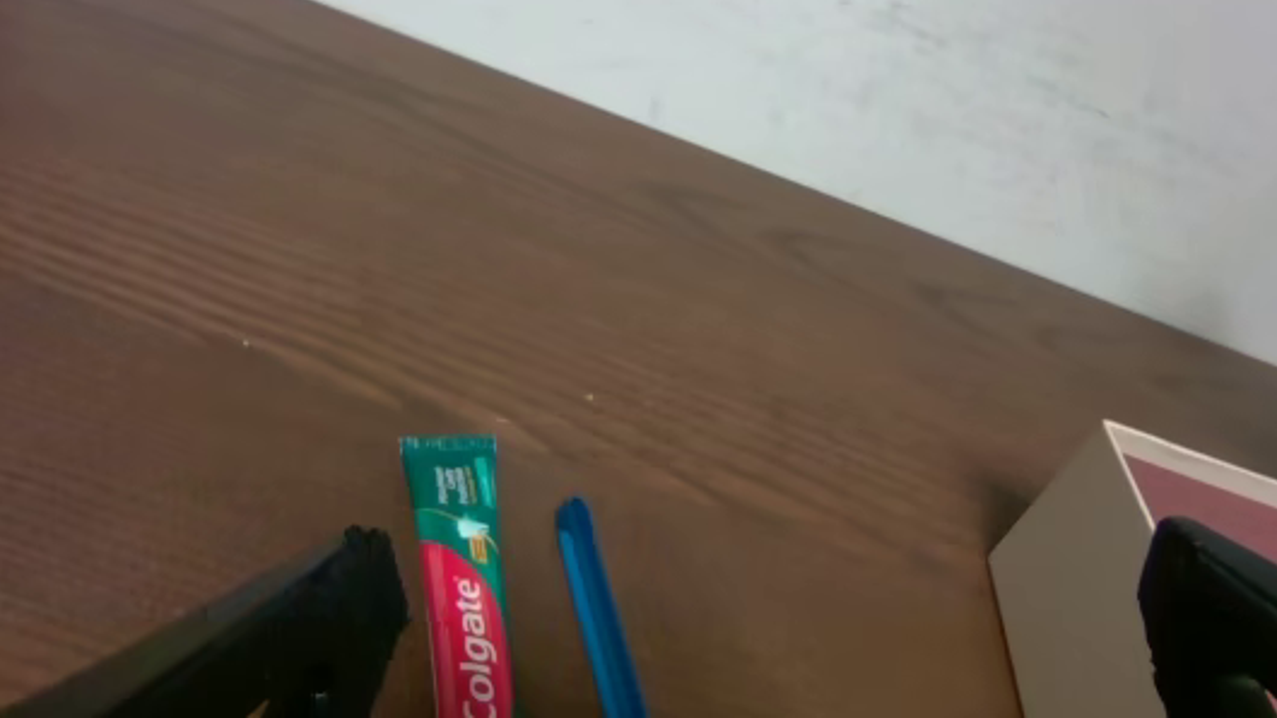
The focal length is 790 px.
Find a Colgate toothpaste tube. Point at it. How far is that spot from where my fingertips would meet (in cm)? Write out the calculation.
Where the fingertips would meet: at (745, 563), depth ≈ 9.5 cm
Colgate toothpaste tube: at (449, 463), depth ≈ 28.3 cm
Ahead = object depth − fingertip depth = 28.3 − 9.5 = 18.8 cm
Right of the fingertips ≈ -10.9 cm
Down from the fingertips ≈ 3.0 cm
Distance = √(ahead² + right² + down²) = √(18.8² + (-10.9)² + 3.0²) = 21.9 cm
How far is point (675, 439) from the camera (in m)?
0.351
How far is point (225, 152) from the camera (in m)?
0.395
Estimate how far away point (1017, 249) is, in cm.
64.9
